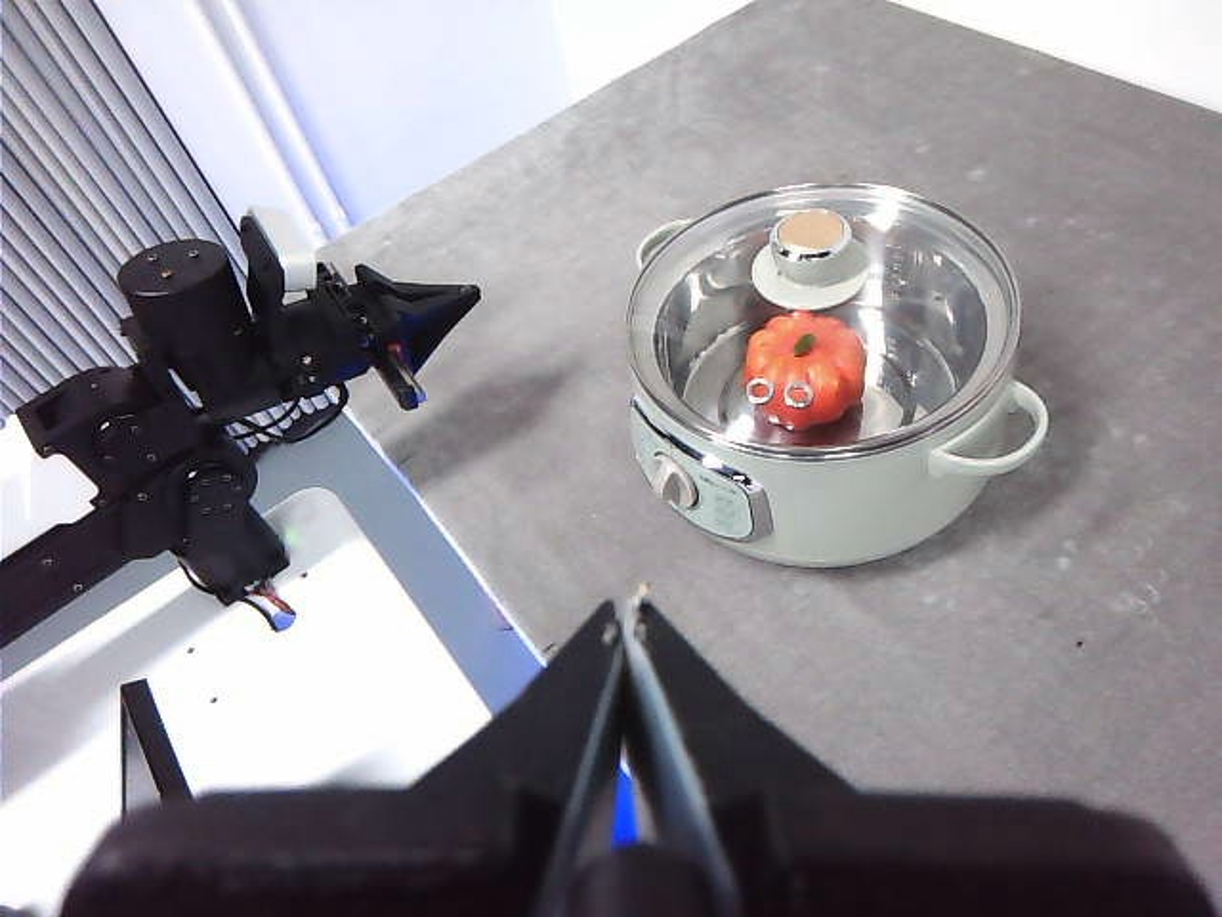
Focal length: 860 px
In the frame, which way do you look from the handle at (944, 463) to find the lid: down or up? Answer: Up.
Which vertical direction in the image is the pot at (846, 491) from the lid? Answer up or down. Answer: Down.
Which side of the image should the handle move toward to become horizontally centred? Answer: Left.
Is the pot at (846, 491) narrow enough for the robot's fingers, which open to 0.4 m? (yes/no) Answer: Yes.
